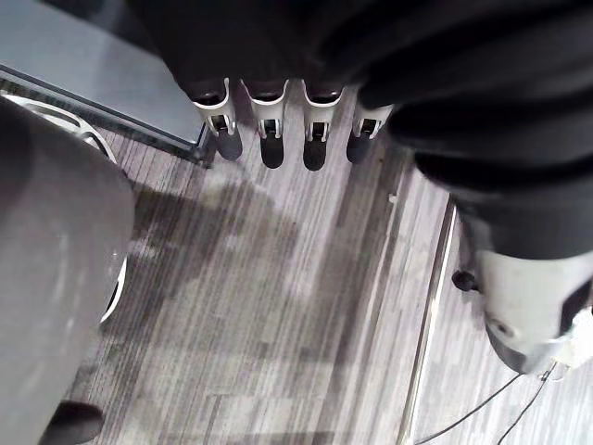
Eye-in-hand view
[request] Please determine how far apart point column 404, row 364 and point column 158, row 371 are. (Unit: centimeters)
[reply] Around 64.2 centimeters.
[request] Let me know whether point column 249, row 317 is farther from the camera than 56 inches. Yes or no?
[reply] No
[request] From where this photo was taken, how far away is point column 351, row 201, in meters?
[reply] That's 0.734 meters.
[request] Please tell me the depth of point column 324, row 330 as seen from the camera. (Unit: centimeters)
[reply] 70.6 centimeters.
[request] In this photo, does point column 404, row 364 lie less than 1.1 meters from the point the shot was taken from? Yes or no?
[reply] Yes
